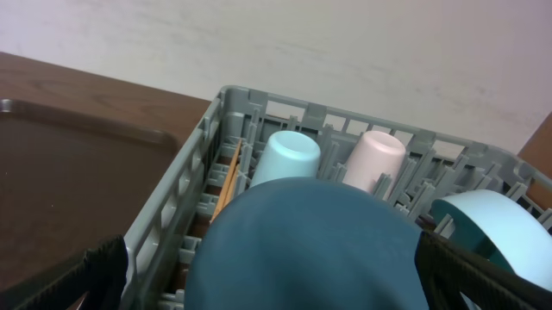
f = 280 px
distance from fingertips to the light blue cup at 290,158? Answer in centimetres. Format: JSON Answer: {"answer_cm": 18.1}
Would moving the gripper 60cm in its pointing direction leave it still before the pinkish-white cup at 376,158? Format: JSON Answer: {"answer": false}
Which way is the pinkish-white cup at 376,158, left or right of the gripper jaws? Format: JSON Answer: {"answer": "right"}
